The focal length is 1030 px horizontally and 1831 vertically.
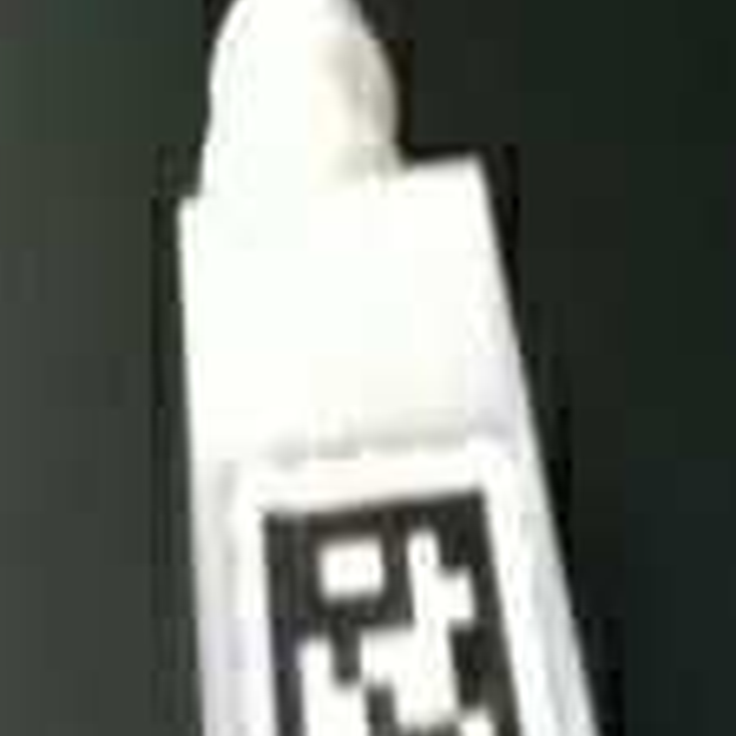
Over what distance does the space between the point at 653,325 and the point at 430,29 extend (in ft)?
0.14

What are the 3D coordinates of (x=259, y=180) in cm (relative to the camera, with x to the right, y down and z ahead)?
(-1.1, -1.1, 11.0)

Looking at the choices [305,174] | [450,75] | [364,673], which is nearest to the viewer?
[364,673]

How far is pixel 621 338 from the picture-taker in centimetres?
13.9

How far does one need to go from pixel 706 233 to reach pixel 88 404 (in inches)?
3.36

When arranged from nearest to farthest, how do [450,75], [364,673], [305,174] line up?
[364,673]
[305,174]
[450,75]

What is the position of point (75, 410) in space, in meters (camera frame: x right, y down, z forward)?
(-0.036, 0.003, 0.127)

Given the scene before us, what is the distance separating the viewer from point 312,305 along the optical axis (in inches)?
3.81

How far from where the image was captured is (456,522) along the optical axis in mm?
89

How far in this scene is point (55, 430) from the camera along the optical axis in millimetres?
126

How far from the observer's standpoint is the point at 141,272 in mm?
136

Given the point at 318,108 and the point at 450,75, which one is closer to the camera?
the point at 318,108

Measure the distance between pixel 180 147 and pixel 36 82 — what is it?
0.02 meters

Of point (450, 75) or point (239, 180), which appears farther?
point (450, 75)

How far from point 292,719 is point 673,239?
0.09m

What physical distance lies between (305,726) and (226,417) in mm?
19

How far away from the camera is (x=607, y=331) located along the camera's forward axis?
0.458 feet

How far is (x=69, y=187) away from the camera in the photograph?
0.14 metres

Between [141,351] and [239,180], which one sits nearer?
[239,180]

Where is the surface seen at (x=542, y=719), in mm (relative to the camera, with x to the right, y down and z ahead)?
(14, 16, 83)

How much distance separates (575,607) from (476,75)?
0.172 ft

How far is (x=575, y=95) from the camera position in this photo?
0.511 feet

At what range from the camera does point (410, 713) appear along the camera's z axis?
0.08 meters
